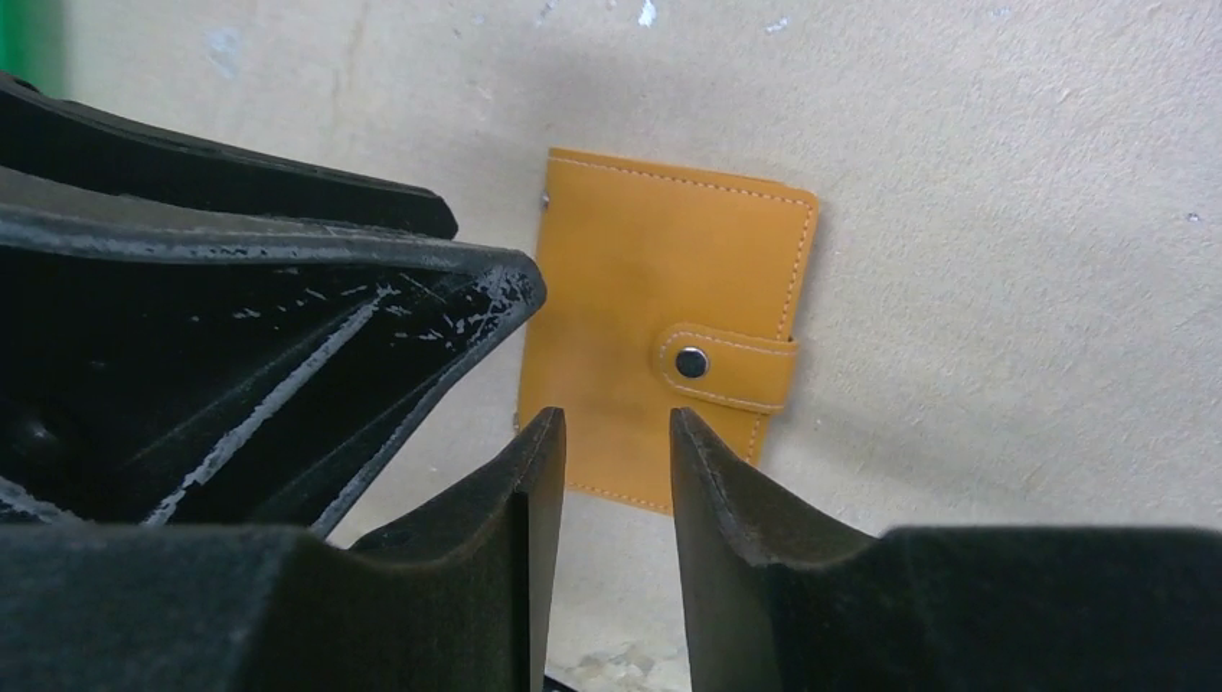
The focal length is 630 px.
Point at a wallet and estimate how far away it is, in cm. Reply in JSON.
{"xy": [672, 253], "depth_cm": 18.3}
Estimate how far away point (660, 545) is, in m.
0.216
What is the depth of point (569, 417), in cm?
20.5
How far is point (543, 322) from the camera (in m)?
0.200
